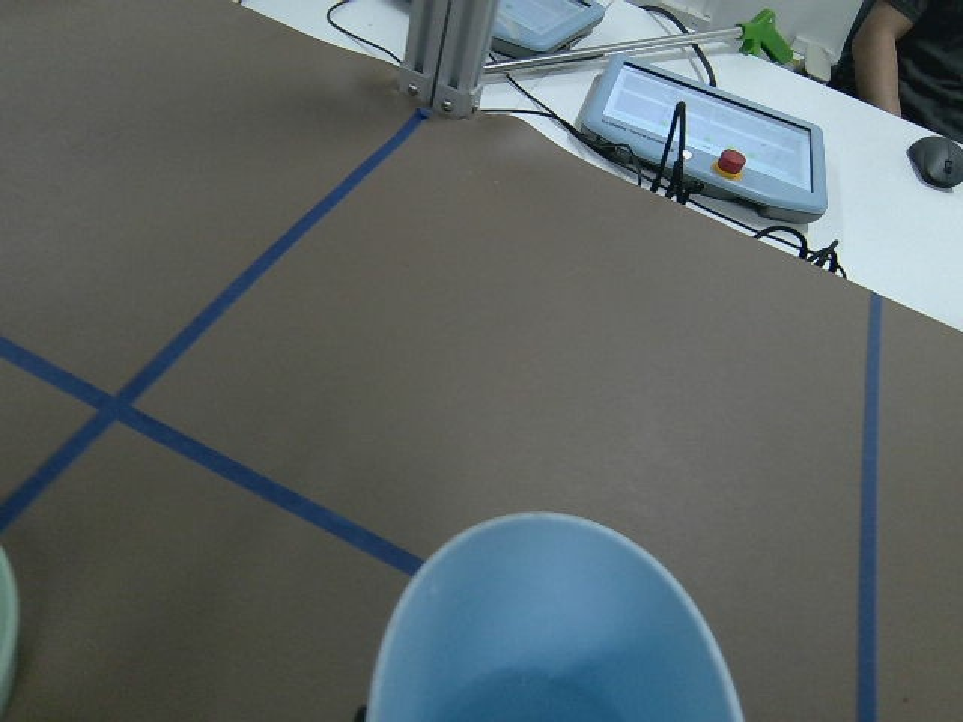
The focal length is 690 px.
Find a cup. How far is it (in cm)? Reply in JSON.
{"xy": [557, 618], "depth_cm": 18.0}
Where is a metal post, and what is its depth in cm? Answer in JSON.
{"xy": [449, 60], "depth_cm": 55.8}
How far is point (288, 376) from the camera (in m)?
0.382
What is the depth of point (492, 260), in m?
0.483
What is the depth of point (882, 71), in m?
1.381
